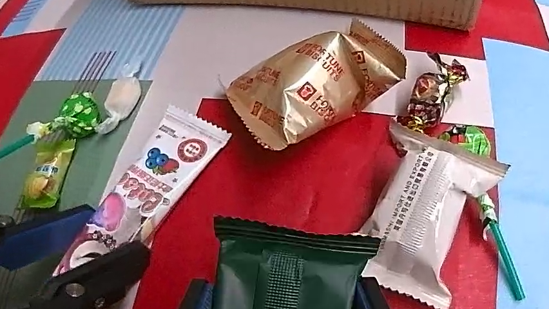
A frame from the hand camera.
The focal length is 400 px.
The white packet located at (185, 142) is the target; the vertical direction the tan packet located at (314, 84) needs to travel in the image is down.
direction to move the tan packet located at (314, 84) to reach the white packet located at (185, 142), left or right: left
